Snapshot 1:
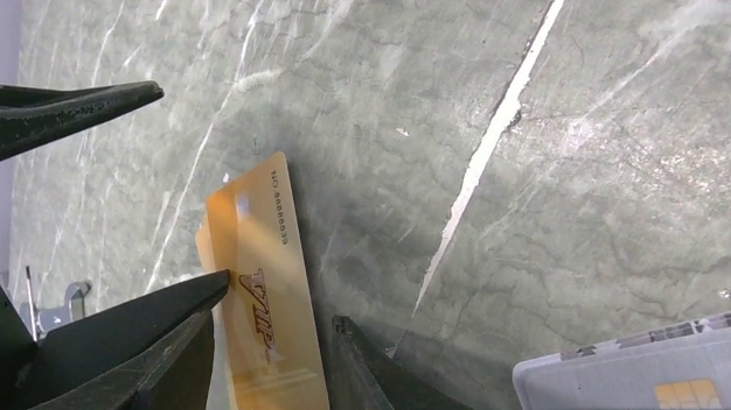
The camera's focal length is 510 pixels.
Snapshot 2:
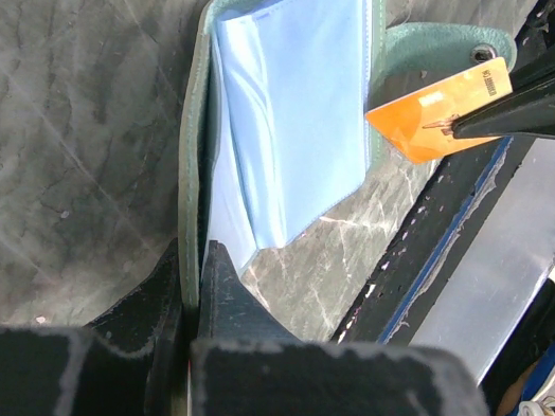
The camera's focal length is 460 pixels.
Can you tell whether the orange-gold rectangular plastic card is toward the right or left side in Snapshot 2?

Right.

